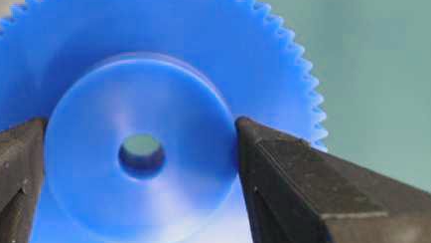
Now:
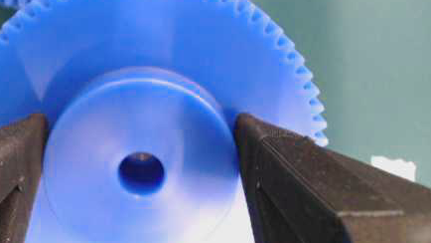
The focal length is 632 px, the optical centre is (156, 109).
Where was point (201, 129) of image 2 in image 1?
moved
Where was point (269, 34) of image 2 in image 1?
moved
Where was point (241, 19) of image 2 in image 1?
moved
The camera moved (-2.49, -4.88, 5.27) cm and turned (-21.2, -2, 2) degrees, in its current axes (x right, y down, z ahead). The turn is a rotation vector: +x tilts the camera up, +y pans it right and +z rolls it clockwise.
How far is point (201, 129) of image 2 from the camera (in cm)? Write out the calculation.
In image 1: it moved, so can't triangulate
Depth by eye ≈ 14.3 cm
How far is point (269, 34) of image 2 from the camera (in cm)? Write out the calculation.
In image 1: it moved, so can't triangulate
Depth by eye ≈ 15.2 cm
